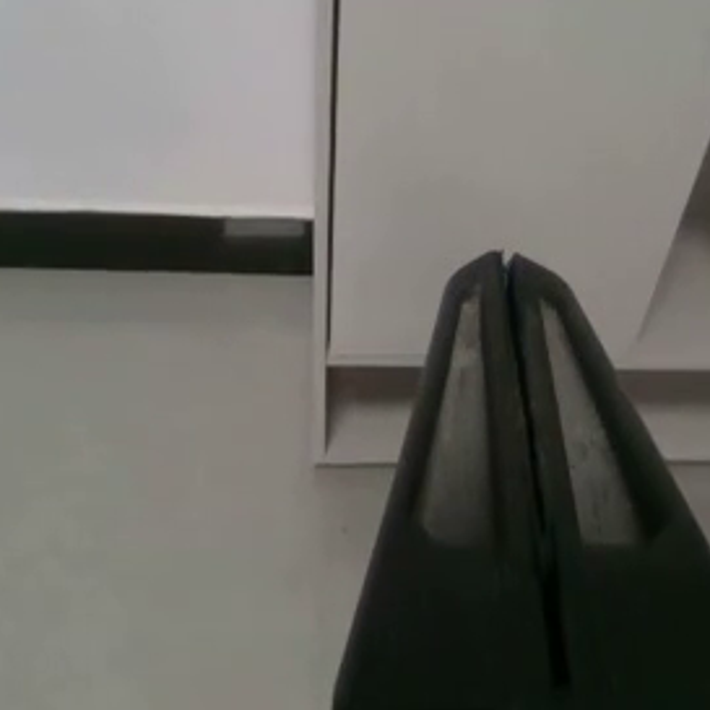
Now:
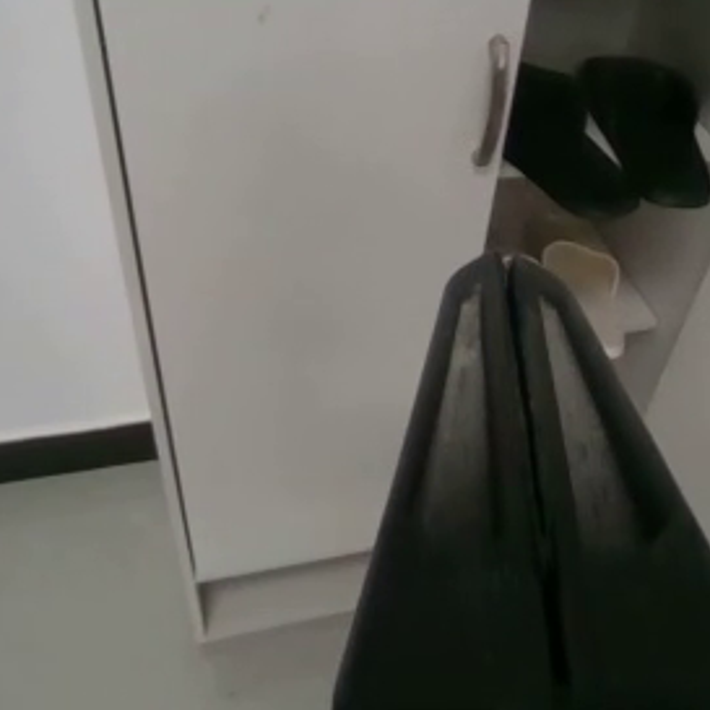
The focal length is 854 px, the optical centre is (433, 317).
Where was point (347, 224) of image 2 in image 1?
out of view
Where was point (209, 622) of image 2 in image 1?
[331, 438]
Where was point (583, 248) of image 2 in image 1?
out of view
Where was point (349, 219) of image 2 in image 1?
out of view
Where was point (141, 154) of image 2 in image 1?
out of view
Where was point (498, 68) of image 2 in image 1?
out of view
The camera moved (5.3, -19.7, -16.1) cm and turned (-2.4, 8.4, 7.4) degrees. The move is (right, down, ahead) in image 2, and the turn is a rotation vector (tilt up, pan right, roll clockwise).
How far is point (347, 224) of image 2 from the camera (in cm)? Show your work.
Same point in image 1: out of view, so can't triangulate
Estimated depth ≈ 47.2 cm
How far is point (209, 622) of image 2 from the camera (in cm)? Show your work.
Same point in image 1: (331, 438)
Lens distortion: small
Corrected for the turn = (331, 438) rotated by (2.4, -8.4, -7.4) degrees = (217, 425)
Shift in y = 425 - 622 = -197 px
Pixels from centre = 425 - 317 = 108 px
Depth = (focal length × move down - pixels from centre × move ahead) / shift = (854 × (-19.7) - 108 × (-16.1)) / (-197) = (-16823.8 - (-1738.8)) / (-197) = -15085 / (-197) = 76.6 cm
